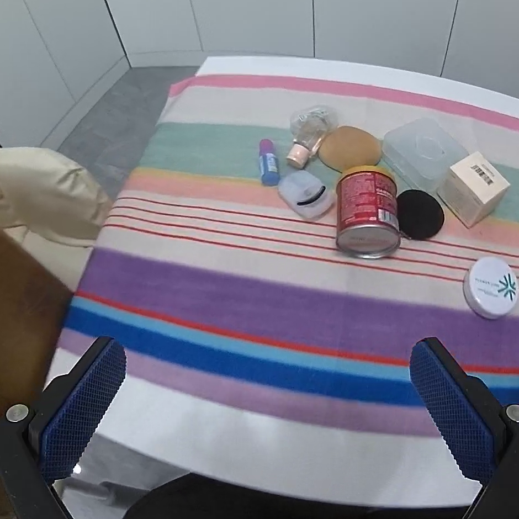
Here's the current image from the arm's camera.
Q: Give me the width of the red can, please.
A: 1.9 inches
Q: Measure the straight-line distance from the red can at pixel (366, 190) to the round black sponge at pixel (421, 215).
A: 3.1 inches
Q: how long is the red can actually, not in the image
A: 3.1 inches
